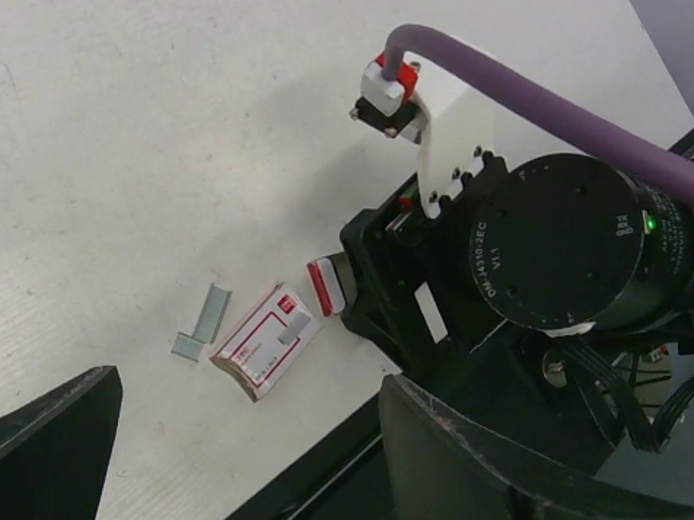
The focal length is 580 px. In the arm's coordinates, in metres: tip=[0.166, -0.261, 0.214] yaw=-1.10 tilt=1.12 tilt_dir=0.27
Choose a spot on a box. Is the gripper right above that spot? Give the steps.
Box: at (264, 343)
Spot straight below the gripper: (131, 411)
Error right in the picture ≈ 0.077 m
Error up in the picture ≈ 0.044 m
Picture right, in the arm's axes = (cos(yaw), sin(yaw)) = (cos(-1.10), sin(-1.10)) = (0.454, -0.891)
Picture up, in the arm's axes = (-sin(yaw), cos(yaw)) = (0.891, 0.454)
Move = error right * picture right + error up * picture up = 0.077 * (0.454, -0.891) + 0.044 * (0.891, 0.454) = (0.074, -0.049) m
Goal = tip + move = (0.166, -0.261) + (0.074, -0.049) = (0.240, -0.310) m
Length of the move = sqrt(0.074^2 + (-0.049)^2) = 0.089 m
Lined up (within 0.02 m)? 0.089 >= 0.02, so no
